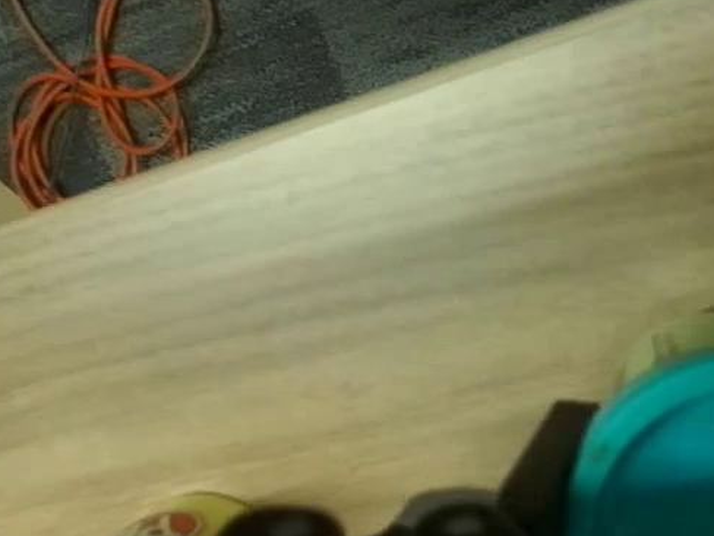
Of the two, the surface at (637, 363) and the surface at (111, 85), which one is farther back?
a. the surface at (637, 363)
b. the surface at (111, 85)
b
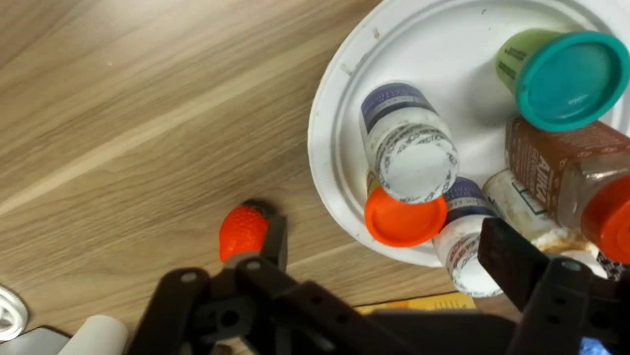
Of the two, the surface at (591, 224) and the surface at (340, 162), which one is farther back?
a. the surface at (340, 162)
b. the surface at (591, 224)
a
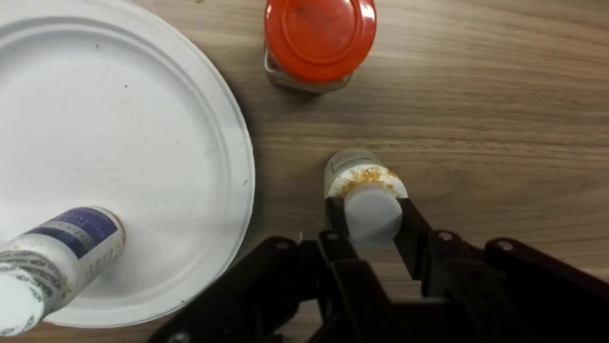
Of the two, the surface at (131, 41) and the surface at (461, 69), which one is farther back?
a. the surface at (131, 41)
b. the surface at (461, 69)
b
